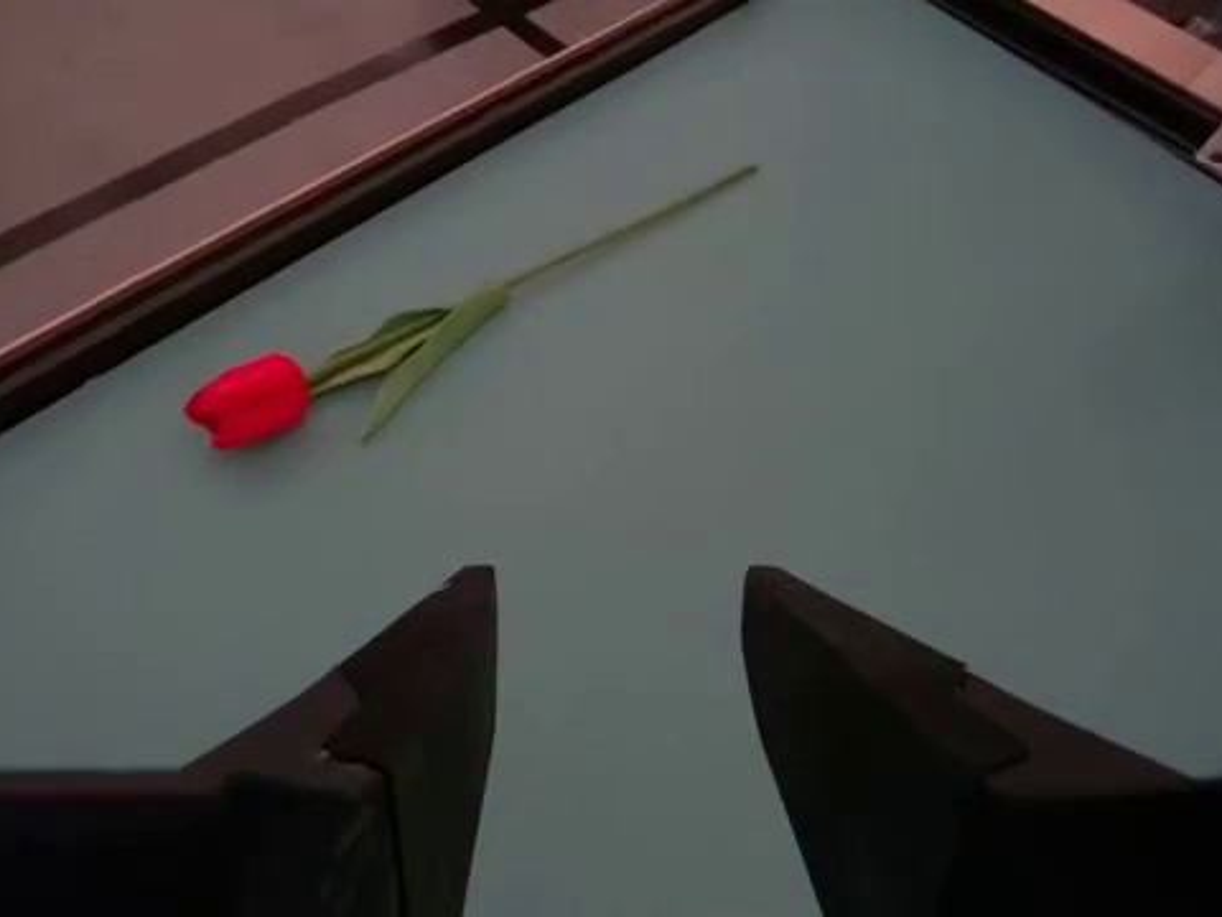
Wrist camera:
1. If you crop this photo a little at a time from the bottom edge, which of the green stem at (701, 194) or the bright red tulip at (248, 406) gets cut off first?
the bright red tulip
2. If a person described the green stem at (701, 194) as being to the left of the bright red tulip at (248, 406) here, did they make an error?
yes
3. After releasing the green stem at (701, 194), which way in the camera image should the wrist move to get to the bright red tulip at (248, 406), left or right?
left
